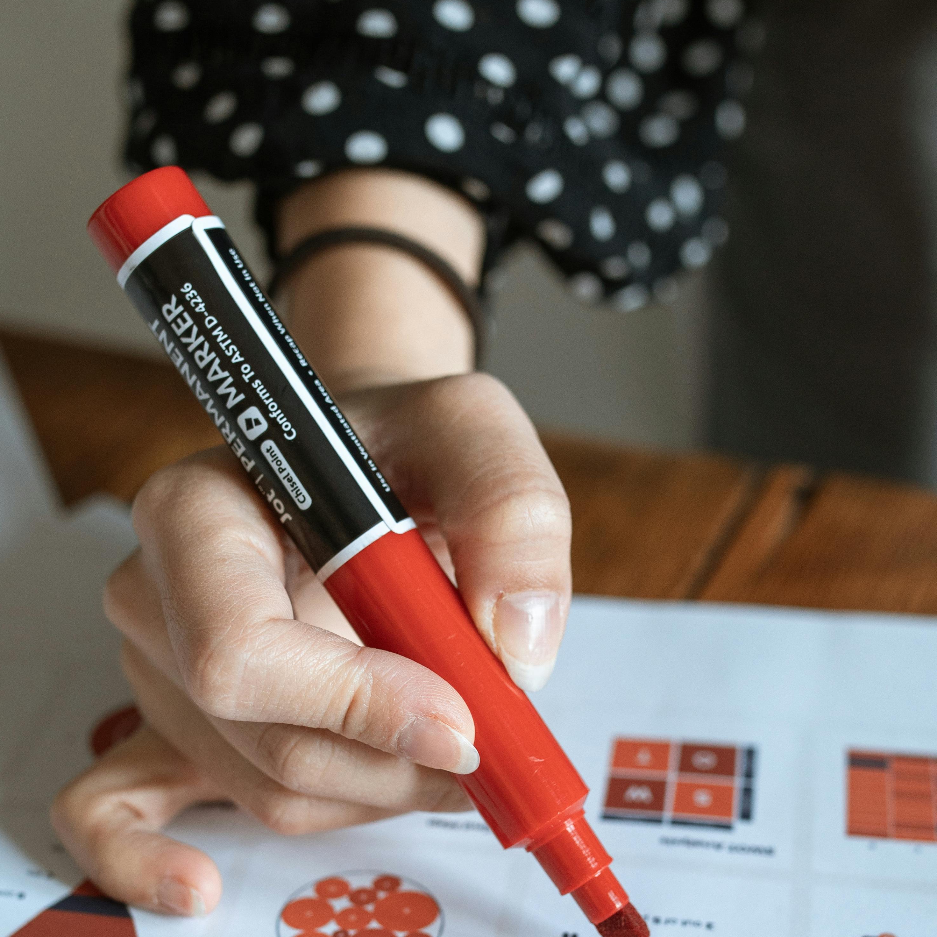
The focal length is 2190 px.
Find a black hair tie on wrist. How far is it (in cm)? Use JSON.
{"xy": [406, 250], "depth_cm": 57.3}
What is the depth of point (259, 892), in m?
0.494
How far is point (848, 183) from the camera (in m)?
0.766
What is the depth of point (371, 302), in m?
0.566
